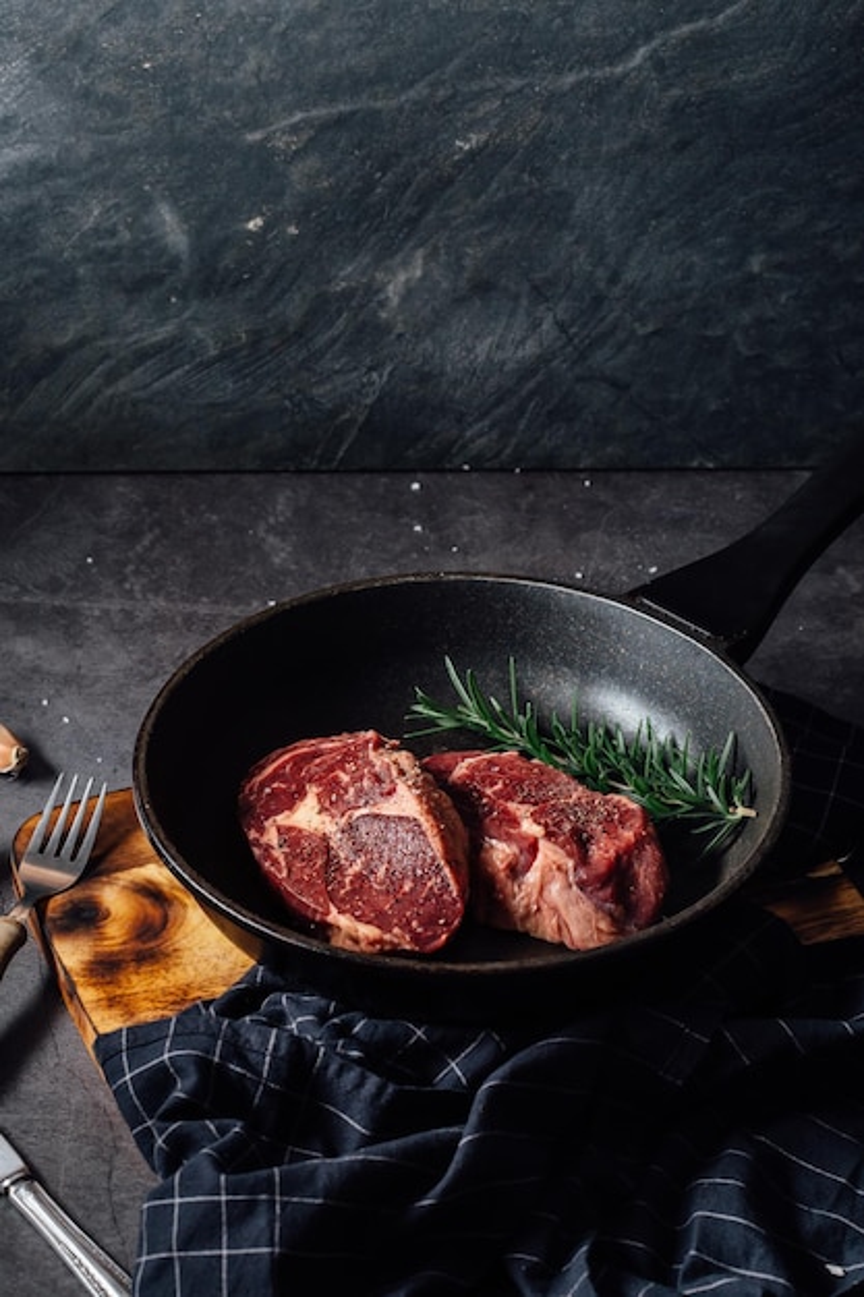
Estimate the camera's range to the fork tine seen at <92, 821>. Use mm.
Approximately 1096 mm.

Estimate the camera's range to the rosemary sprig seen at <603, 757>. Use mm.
Approximately 1114 mm.

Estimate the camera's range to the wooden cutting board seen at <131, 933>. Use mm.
Approximately 1055 mm.

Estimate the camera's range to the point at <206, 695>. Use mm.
Approximately 1112 mm.

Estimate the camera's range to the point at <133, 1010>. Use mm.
Approximately 1023 mm.

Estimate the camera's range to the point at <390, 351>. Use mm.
Approximately 1396 mm.

